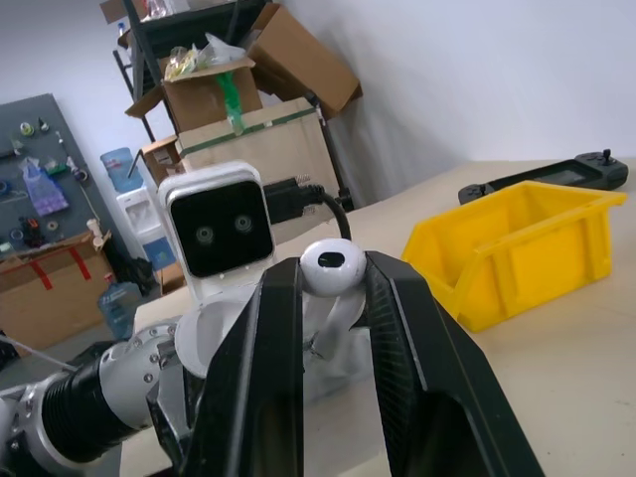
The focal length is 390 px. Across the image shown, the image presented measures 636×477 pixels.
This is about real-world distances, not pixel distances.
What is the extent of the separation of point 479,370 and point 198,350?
0.308ft

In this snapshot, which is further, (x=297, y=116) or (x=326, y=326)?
(x=297, y=116)

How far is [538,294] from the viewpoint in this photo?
359mm

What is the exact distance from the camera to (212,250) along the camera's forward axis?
6.37 inches

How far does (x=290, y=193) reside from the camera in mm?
195

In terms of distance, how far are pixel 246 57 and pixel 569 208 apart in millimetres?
1007

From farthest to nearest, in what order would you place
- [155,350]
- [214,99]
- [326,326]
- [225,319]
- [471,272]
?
[214,99], [471,272], [155,350], [225,319], [326,326]

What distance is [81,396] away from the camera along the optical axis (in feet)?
0.737

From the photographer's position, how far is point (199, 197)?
0.155 meters

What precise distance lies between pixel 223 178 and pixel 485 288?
276mm

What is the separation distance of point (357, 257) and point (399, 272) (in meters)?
0.017

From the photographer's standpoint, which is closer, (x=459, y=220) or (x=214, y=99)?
(x=459, y=220)

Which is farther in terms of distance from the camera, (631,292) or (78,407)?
(631,292)

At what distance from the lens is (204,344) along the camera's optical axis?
0.130m

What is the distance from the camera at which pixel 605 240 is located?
35.4 cm

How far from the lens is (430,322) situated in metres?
0.068

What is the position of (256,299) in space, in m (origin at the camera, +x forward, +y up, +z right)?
(0.074, -0.012, -0.010)

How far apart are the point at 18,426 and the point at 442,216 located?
41.3 centimetres

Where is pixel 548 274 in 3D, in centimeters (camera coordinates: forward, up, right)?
(35.6, -3.4, 21.7)

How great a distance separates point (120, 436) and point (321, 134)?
108.4 centimetres

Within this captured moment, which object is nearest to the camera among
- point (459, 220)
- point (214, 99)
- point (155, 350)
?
point (155, 350)

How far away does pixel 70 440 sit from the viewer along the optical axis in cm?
22.6

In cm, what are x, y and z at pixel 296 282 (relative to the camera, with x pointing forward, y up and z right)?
(8.1, -0.9, -0.3)
